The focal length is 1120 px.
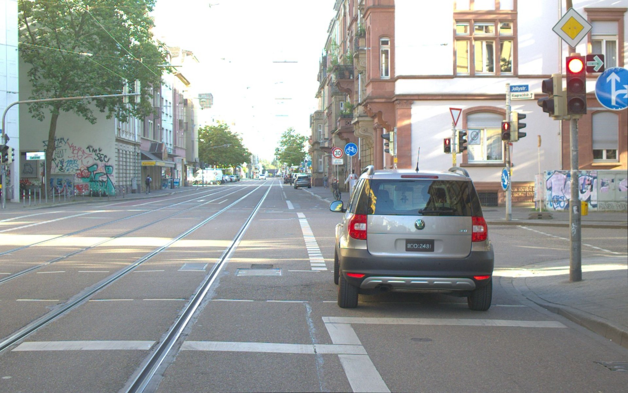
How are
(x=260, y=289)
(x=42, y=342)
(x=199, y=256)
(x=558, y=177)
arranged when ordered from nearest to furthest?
1. (x=42, y=342)
2. (x=260, y=289)
3. (x=199, y=256)
4. (x=558, y=177)

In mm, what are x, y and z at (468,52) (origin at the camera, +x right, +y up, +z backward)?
(7504, 6612, -53535)

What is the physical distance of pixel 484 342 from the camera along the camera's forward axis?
10988mm

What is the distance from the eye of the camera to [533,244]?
24.1 metres

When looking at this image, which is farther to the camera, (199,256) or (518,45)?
(518,45)

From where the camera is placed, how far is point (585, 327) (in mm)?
12143

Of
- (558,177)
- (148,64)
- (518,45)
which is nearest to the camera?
(558,177)

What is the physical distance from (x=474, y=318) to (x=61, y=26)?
6267cm

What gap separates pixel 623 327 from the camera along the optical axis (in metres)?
11.2

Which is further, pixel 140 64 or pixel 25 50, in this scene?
pixel 140 64

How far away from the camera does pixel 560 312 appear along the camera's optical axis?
13.3 m

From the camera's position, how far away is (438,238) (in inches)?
488

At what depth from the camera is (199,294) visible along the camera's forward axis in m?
14.6

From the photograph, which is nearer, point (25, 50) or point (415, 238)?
point (415, 238)

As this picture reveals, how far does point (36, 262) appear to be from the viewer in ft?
67.7

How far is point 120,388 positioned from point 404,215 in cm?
493

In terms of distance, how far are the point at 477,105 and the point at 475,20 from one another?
369 cm

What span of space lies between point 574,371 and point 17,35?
62.7 meters

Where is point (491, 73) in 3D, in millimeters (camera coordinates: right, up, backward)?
(7756, 5112, -48448)

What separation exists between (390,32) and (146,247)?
2785 cm

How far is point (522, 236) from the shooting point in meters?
26.6

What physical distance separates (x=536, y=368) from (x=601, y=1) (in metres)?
41.3

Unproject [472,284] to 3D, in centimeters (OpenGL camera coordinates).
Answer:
(177, -100, -1232)
